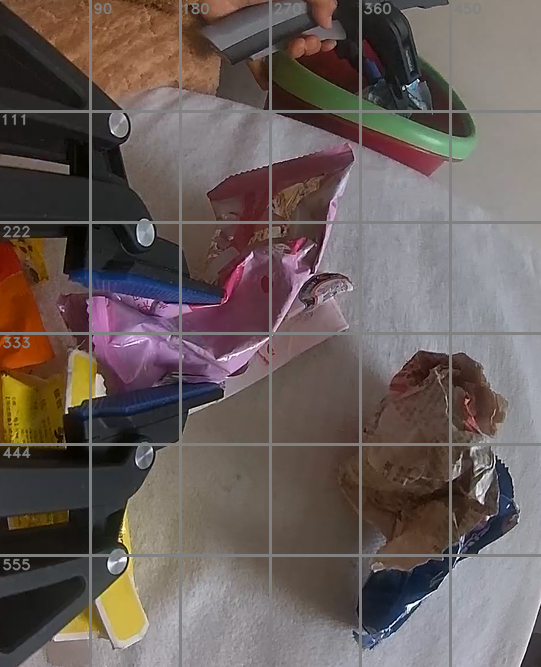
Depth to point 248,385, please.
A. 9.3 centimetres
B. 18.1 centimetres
B
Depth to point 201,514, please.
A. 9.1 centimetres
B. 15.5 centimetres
B
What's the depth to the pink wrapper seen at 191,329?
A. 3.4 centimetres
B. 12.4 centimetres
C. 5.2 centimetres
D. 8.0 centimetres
B
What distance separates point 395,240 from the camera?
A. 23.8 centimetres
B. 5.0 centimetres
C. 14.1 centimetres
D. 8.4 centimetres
A
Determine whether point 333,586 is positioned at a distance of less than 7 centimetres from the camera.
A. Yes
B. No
B
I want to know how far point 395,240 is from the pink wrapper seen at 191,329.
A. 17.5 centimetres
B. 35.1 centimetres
A
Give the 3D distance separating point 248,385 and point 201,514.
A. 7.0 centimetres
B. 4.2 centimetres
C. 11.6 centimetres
A
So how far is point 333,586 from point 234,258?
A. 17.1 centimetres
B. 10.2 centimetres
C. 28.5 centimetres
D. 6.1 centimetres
A
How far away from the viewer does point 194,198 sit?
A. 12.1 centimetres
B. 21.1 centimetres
B
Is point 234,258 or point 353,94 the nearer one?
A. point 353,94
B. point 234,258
B
